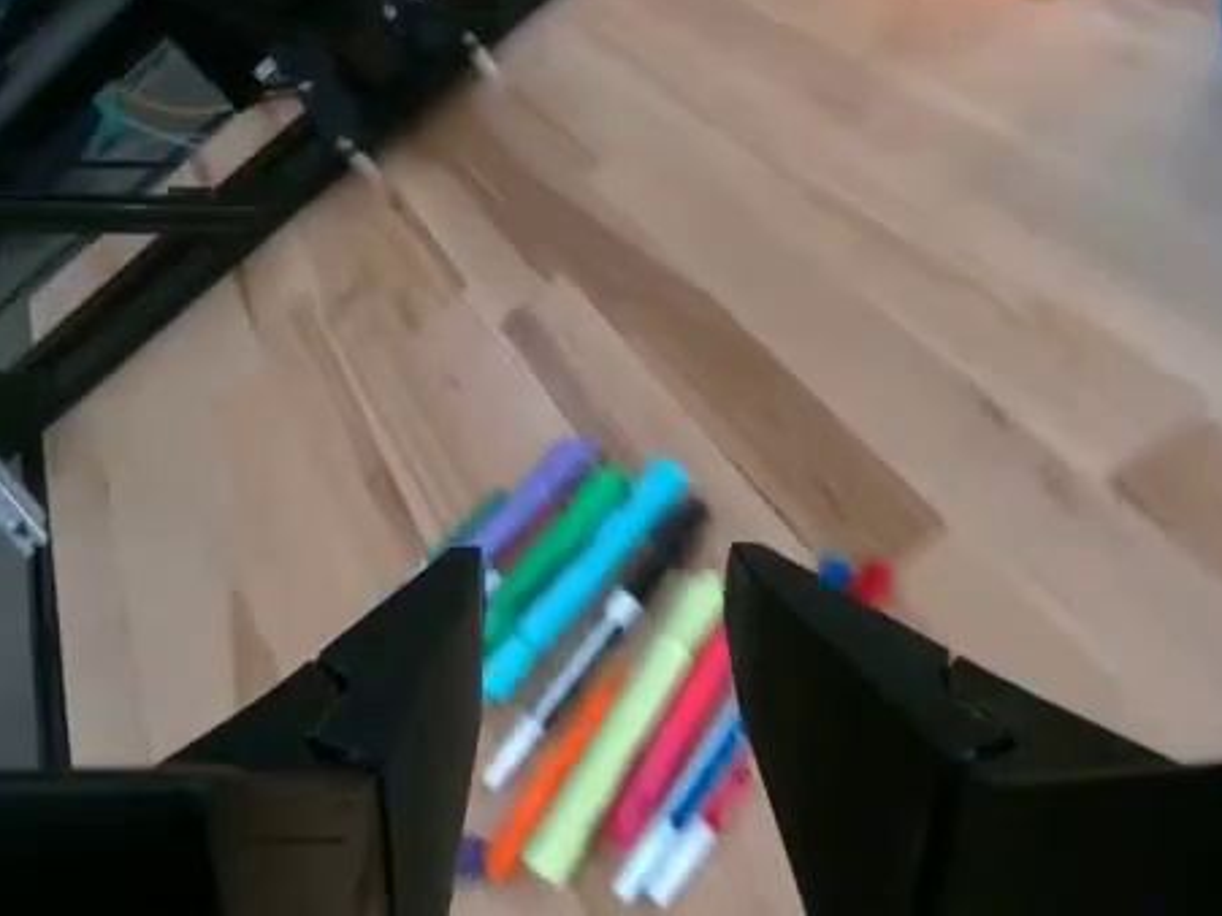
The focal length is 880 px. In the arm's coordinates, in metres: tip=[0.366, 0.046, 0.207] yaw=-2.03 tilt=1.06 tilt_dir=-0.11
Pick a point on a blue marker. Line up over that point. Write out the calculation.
Blue marker: at (662, 486)
Spot straight below the gripper: (941, 846)
Offset right in the picture ≈ -0.070 m
Offset up in the picture ≈ 0.138 m
Picture right, in the arm's axes = (cos(yaw), sin(yaw)) = (cos(-2.03), sin(-2.03)) = (-0.443, -0.896)
Picture up, in the arm's axes = (-sin(yaw), cos(yaw)) = (0.896, -0.443)
Move = offset right · picture right + offset up · picture up = -0.070 · (-0.443, -0.896) + 0.138 · (0.896, -0.443) = (0.155, 0.002) m
Goal = tip + move = (0.366, 0.046) + (0.155, 0.002) = (0.521, 0.048) m
Length of the move = √(0.155² + 0.002²) = 0.155 m
Lined up before the move (within 0.02 m)? 0.155 ≥ 0.02, so no
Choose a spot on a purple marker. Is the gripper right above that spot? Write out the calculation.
Purple marker: at (573, 456)
Spot straight below the gripper: (941, 846)
Offset right in the picture ≈ -0.111 m
Offset up in the picture ≈ 0.165 m
Picture right, in the arm's axes = (cos(yaw), sin(yaw)) = (cos(-2.03), sin(-2.03)) = (-0.443, -0.896)
Picture up, in the arm's axes = (-sin(yaw), cos(yaw)) = (0.896, -0.443)
Move = offset right · picture right + offset up · picture up = -0.111 · (-0.443, -0.896) + 0.165 · (0.896, -0.443) = (0.197, 0.026) m
Goal = tip + move = (0.366, 0.046) + (0.197, 0.026) = (0.563, 0.072) m
Length of the move = √(0.197² + 0.026²) = 0.199 m
Lined up (within 0.02 m)? 0.199 ≥ 0.02, so no
